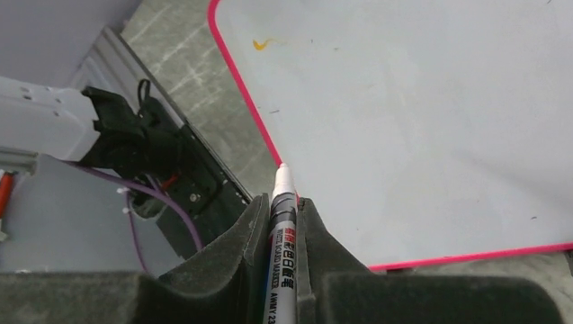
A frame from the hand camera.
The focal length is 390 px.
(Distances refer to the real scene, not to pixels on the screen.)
1. Could you work out the distance between the spot at 64,4 and the spot at 81,68? A rough figure will do.
12 centimetres
2. Please report the distance between the lens and the spot at 237,167. A rough figure will do.
50 centimetres
3. The spot at 345,90 is how far from the camera? A rough figure will do.
29 centimetres
4. Is the spot at 81,68 or the spot at 262,292 the nearer one?
The spot at 262,292
